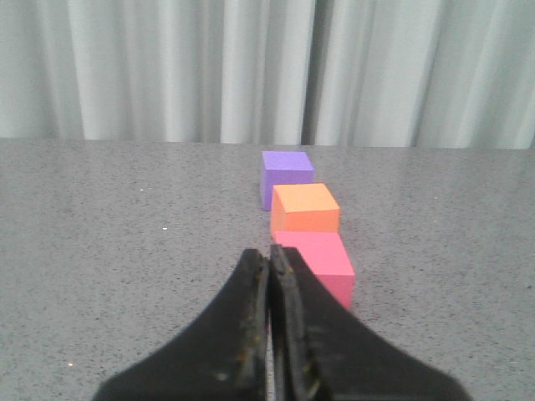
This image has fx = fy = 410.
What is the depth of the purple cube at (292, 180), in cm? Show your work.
True size ≈ 6.5 cm
Edge pixels: (261, 180), (313, 180)
Size in the image = 313 − 261 = 52 px
Depth = focal length × true size / size in the image = 410 × 6.5 / 52 = 51.2 cm
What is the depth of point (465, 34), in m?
0.714
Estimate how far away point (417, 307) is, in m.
0.383
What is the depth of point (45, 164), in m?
0.599
